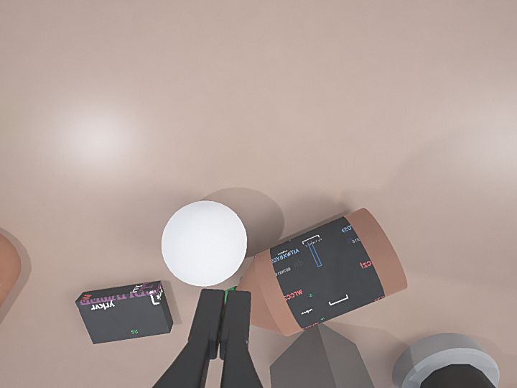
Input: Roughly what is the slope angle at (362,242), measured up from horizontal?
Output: 49°
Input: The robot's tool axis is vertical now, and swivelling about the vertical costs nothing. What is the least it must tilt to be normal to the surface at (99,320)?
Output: 0°
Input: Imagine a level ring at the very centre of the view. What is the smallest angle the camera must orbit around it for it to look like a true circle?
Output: 19°
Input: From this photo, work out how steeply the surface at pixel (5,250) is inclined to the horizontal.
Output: 90°
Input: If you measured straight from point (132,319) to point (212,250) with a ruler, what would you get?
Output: 5 inches
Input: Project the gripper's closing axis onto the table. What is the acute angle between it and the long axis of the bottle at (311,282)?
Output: 29°
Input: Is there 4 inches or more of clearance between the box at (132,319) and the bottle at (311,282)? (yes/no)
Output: no
